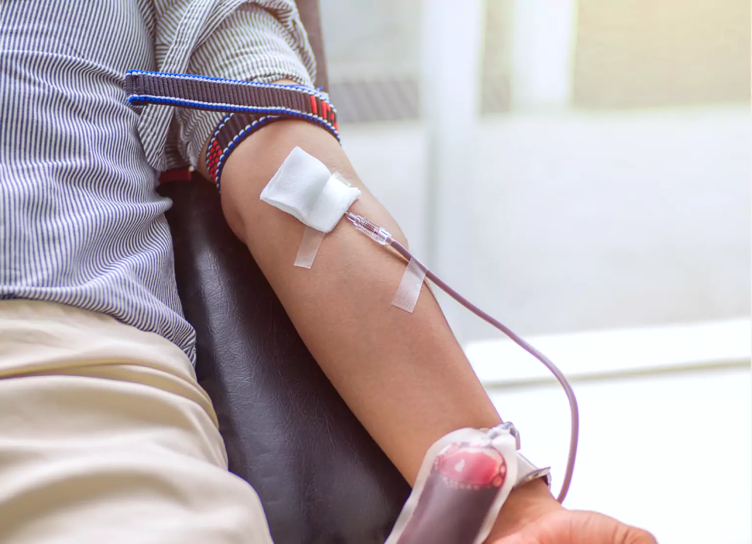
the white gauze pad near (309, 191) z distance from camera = 0.497 m.
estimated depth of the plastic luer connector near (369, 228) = 0.507 m.
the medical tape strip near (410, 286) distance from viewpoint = 0.493 m.
